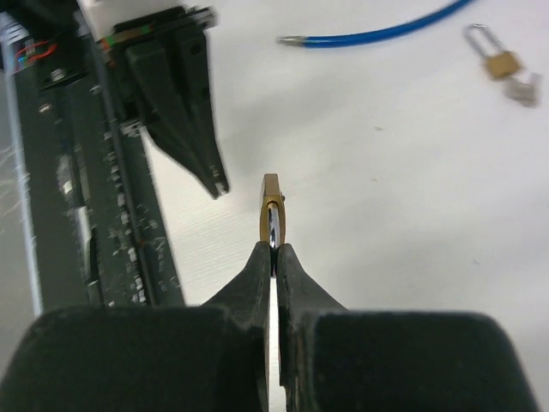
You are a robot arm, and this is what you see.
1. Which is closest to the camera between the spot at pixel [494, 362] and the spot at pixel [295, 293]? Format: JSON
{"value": "spot at pixel [494, 362]"}
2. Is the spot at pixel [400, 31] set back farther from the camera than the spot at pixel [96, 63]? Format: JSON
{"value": false}
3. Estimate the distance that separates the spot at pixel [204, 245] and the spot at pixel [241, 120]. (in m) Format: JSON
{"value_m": 0.155}
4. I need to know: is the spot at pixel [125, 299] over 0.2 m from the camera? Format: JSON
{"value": true}
